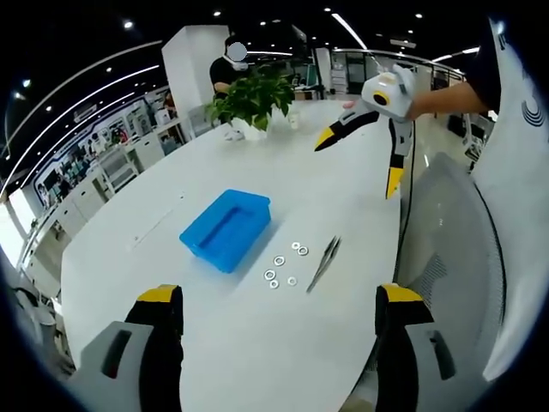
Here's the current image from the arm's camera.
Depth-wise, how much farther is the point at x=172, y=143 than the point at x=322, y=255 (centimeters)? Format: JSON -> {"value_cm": 240}
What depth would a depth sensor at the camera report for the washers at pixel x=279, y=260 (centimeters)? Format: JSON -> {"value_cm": 31}
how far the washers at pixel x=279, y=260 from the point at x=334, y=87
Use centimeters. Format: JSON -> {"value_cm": 706}
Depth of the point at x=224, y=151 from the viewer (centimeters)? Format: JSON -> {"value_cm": 77}
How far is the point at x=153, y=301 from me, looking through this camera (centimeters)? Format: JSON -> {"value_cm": 7}
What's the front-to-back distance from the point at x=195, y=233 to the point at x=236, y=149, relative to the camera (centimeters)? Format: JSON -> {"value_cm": 41}
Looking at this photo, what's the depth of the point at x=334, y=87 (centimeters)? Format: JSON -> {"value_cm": 537}
